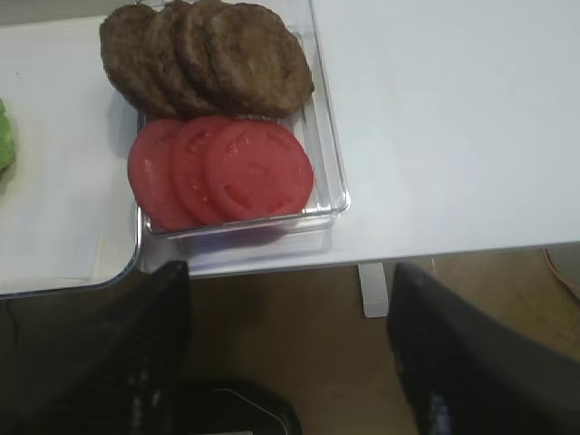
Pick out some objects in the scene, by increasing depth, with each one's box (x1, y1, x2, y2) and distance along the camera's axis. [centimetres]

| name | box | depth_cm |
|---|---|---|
| red tomato slice | [128, 120, 198, 230] | 27.6 |
| brown meat patty | [100, 5, 177, 118] | 28.4 |
| red tomato slice | [172, 116, 233, 225] | 28.7 |
| brown meat patty | [145, 0, 218, 119] | 29.7 |
| brown meat patty | [174, 0, 227, 101] | 29.8 |
| red tomato slice | [206, 121, 314, 219] | 30.7 |
| brown meat patty | [204, 4, 314, 117] | 31.6 |
| white tray | [0, 16, 140, 297] | 32.7 |
| clear plastic tray | [140, 0, 350, 239] | 34.7 |

